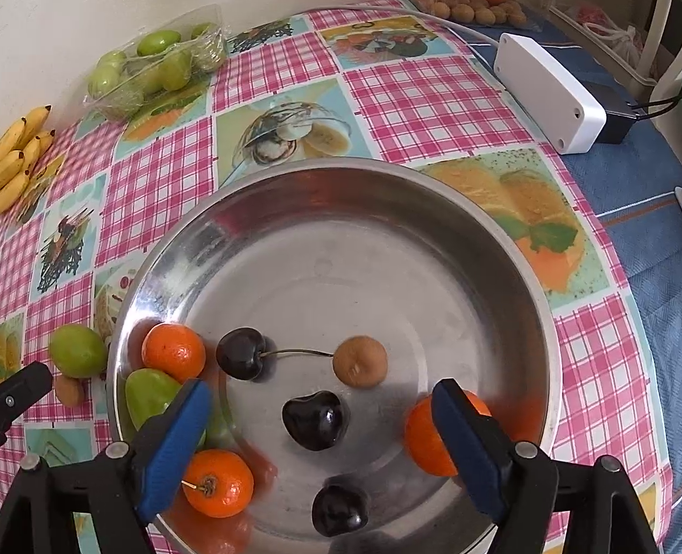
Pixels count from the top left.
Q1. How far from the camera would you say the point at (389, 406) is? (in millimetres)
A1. Approximately 160 millimetres.

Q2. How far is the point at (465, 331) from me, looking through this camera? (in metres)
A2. Approximately 0.165 metres.

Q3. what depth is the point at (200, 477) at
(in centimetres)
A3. Approximately 12.7 centimetres.

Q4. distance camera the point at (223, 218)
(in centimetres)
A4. Approximately 19.0 centimetres.

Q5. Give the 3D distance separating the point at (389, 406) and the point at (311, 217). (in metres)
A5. Approximately 0.118 metres.

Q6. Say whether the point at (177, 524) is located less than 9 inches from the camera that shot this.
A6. Yes.

